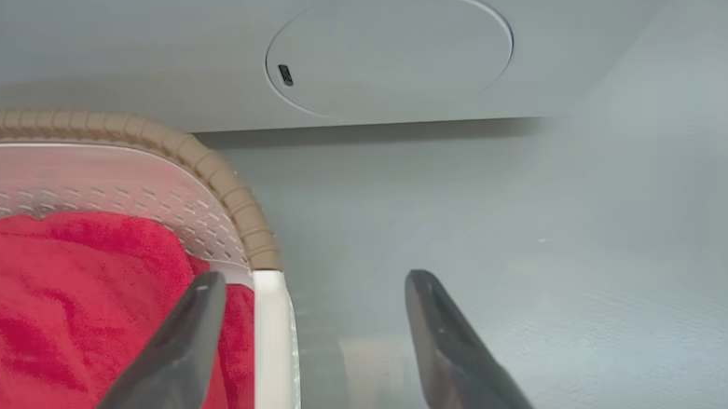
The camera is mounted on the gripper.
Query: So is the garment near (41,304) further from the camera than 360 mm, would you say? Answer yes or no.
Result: No.
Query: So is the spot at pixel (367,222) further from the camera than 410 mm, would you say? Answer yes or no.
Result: No.
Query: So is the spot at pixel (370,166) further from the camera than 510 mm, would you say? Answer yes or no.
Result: No.
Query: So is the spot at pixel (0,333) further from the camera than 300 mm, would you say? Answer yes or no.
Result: No.
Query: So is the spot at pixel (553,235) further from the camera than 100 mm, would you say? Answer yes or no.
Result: Yes.
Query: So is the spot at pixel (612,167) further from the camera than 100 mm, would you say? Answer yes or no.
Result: Yes.
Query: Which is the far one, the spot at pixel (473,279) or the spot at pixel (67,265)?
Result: The spot at pixel (473,279).
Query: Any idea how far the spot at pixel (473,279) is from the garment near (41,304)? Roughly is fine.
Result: 214 mm.
